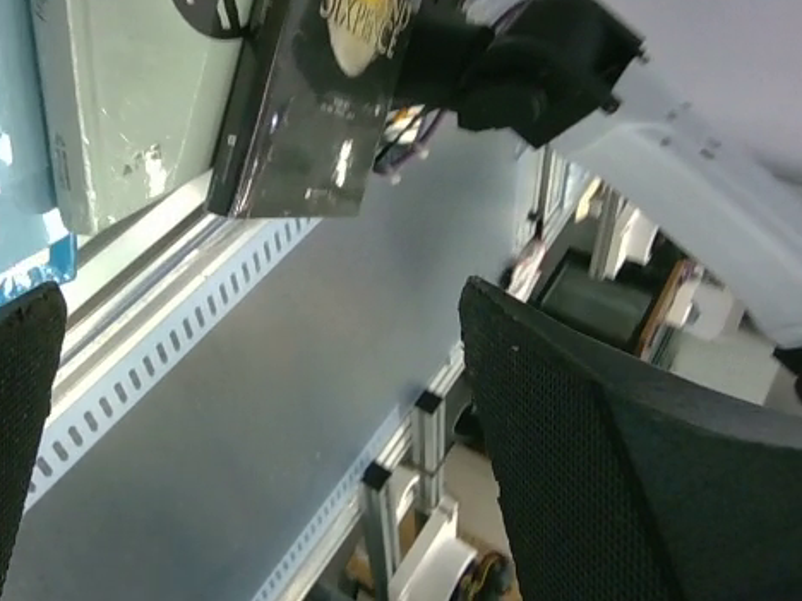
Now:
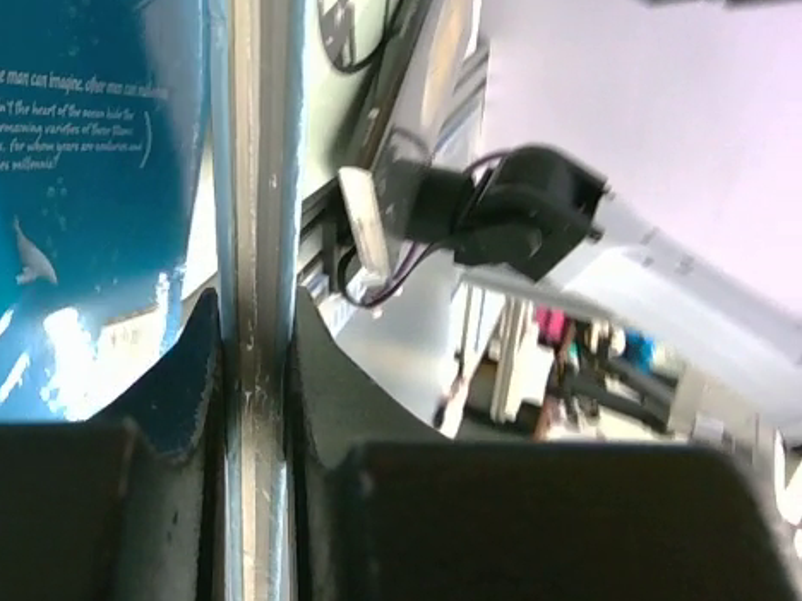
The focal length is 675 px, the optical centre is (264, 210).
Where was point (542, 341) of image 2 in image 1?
hidden
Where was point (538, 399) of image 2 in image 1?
[642, 259]
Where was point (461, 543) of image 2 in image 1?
on the gripper
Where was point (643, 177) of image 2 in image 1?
[749, 15]
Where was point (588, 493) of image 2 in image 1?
on the gripper
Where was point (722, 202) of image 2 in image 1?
out of view
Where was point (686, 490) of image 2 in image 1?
on the gripper
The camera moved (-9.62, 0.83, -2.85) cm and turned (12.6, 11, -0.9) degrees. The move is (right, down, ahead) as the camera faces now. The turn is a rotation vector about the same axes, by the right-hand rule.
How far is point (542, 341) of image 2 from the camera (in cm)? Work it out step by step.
In image 1: hidden, so can't triangulate
Depth ~ 143.8 cm
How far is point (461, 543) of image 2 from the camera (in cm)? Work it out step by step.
In image 1: it moves with the camera, so can't triangulate
Depth ~ 3.1 cm
